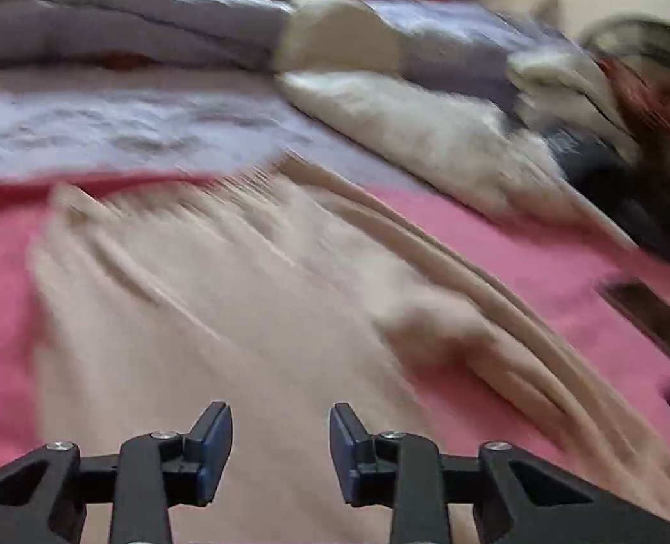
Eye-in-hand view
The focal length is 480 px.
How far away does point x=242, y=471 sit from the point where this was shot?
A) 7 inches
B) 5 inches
A
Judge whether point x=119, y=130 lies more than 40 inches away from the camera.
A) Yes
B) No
B
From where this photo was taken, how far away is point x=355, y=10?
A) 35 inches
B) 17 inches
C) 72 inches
A
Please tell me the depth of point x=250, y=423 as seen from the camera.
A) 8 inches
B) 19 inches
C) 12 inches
A
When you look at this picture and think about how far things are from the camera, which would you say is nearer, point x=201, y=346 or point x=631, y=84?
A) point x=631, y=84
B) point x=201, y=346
B
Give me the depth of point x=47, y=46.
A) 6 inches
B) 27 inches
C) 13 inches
B
